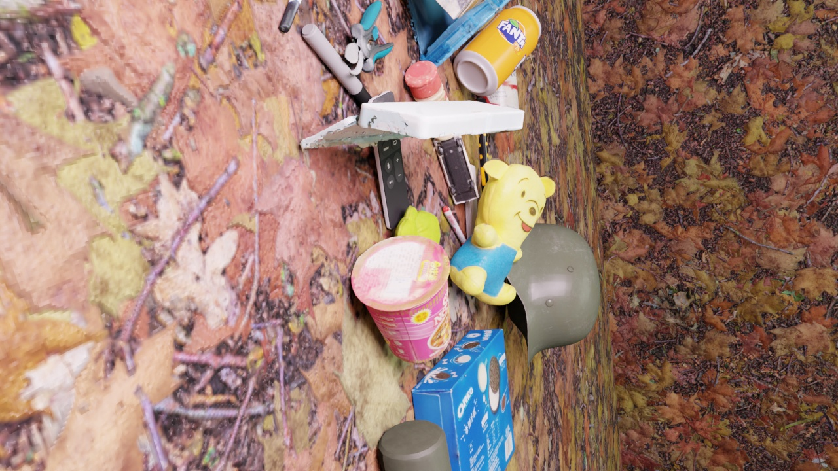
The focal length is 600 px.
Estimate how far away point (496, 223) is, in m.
0.82
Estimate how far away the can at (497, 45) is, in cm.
91.6
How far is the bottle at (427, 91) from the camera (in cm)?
76.5
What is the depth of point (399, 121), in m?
0.53
